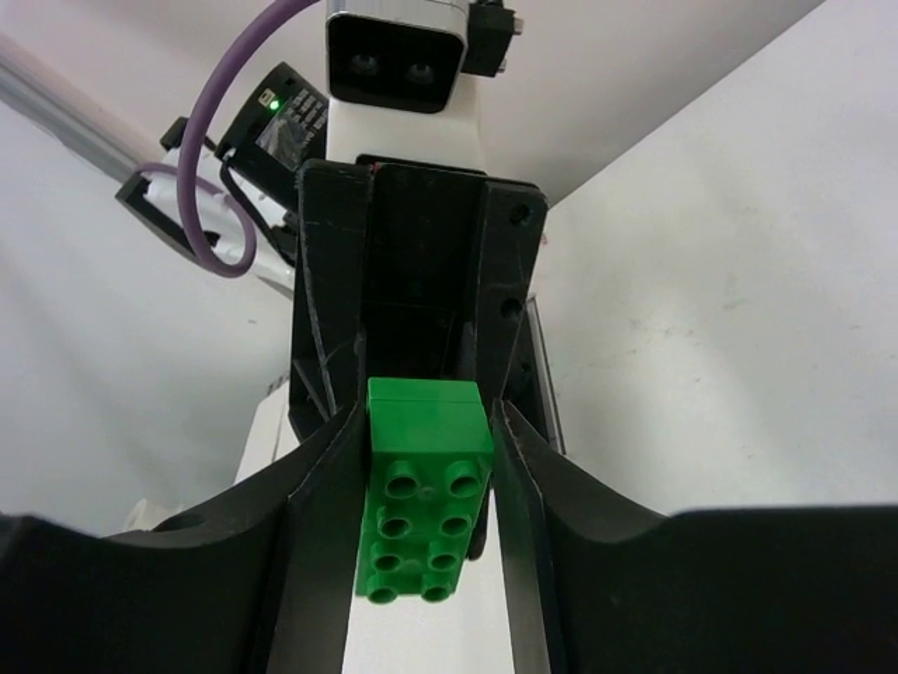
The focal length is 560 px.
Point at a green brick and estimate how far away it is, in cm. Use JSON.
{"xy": [431, 443], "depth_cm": 13.8}
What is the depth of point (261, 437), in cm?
91.8
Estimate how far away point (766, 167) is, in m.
0.459
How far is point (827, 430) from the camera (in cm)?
31.7
